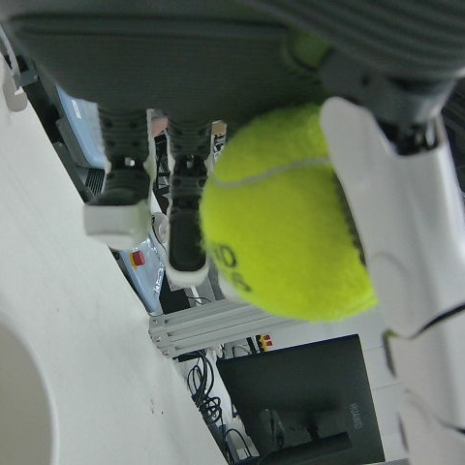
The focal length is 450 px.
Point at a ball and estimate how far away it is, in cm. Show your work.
Position in the image: (280, 241)
Endpoints: (246, 126), (304, 319)
Size in the image = sqrt((304 - 246)^2 + (319 - 126)^2) = 202 px
Real size ≈ 4.7 cm
Distance = focal length * real size / size in the image = 450 * 4.7 / 202 = 10.5 cm
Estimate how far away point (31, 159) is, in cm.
46.0
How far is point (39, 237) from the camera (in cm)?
42.9
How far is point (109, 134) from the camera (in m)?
0.156
